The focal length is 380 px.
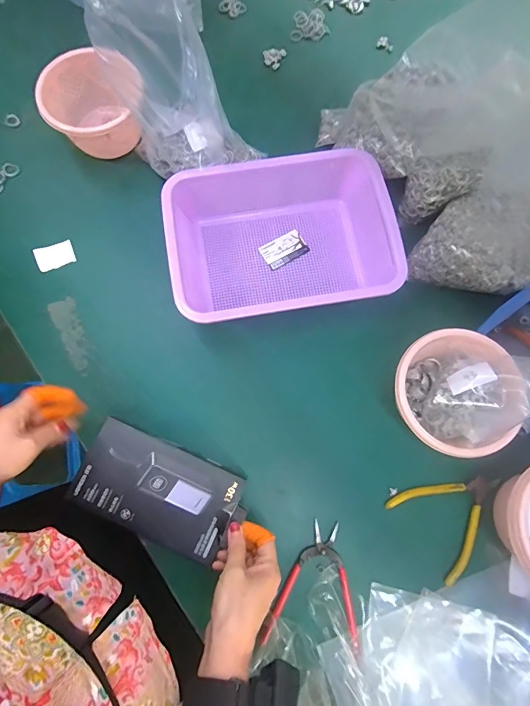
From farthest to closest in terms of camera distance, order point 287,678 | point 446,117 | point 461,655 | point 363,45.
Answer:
point 363,45 → point 446,117 → point 461,655 → point 287,678

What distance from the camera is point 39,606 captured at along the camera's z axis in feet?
0.93

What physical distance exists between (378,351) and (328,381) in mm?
95

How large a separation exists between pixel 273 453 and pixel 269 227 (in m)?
0.36

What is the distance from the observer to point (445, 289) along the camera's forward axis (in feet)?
1.89

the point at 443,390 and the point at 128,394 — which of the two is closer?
the point at 443,390

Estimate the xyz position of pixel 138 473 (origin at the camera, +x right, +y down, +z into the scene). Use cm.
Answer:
(-14.4, 13.7, 43.5)

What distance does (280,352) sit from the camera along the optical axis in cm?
64.4

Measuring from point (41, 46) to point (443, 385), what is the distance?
0.92 meters

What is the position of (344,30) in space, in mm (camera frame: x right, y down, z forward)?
(143, -580, 689)

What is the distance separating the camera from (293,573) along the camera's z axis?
1.568 ft

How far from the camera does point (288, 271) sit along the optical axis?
579 millimetres

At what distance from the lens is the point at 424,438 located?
0.46 m

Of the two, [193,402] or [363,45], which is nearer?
[193,402]

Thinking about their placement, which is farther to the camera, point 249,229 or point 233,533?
point 249,229

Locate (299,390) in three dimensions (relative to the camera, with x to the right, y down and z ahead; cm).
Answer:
(5.9, 6.4, 64.9)

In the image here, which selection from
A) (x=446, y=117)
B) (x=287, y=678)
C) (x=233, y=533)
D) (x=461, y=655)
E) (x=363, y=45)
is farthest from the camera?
(x=363, y=45)

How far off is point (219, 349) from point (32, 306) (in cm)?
29.3

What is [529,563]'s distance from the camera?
0.43 m

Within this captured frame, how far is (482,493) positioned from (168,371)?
1.554ft

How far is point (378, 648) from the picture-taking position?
459 millimetres

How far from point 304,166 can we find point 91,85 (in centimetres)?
36.1

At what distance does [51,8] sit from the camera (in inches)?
27.26
